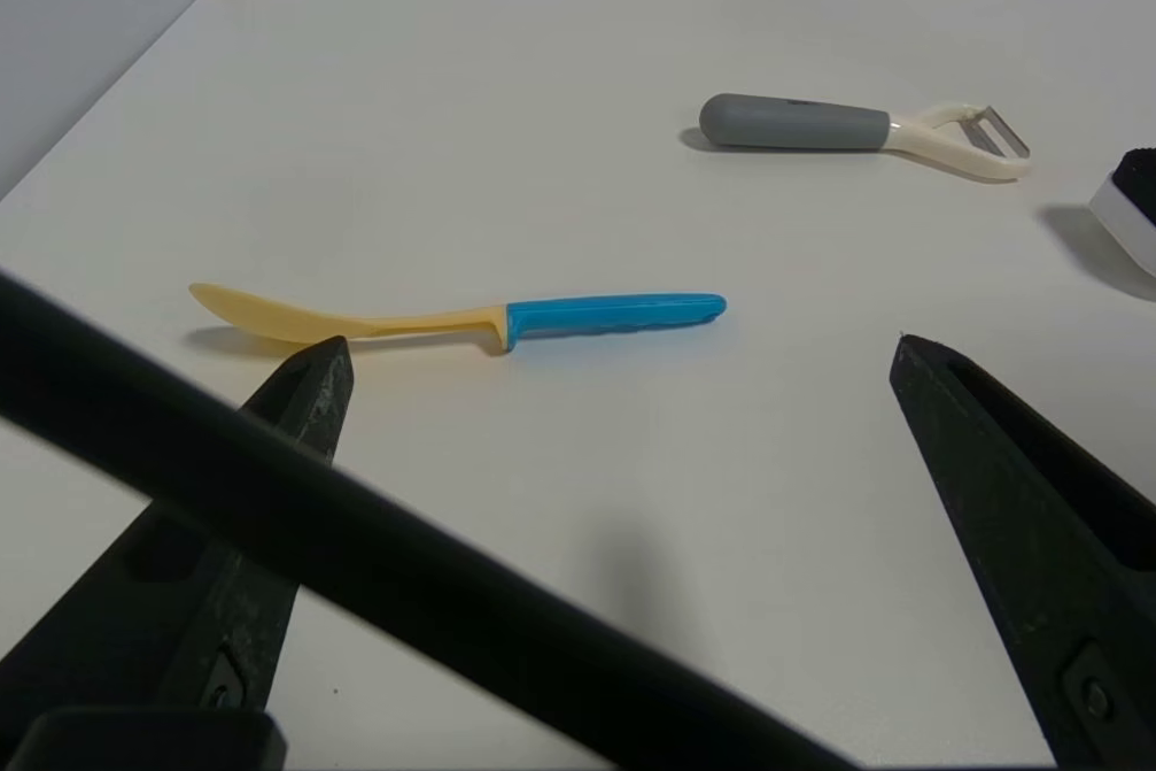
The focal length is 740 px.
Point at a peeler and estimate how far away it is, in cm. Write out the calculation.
Position in the image: (744, 120)
Endpoints: (703, 106), (1027, 147)
Size in pixels = sqrt((1027 - 703)**2 + (147 - 106)**2) = 327 px
True size ~ 14.6 cm
Distance = focal length * true size / size in pixels = 740 * 14.6 / 327 = 33.0 cm
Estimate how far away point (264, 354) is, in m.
0.257
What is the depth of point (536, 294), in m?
0.276
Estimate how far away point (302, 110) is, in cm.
39.0
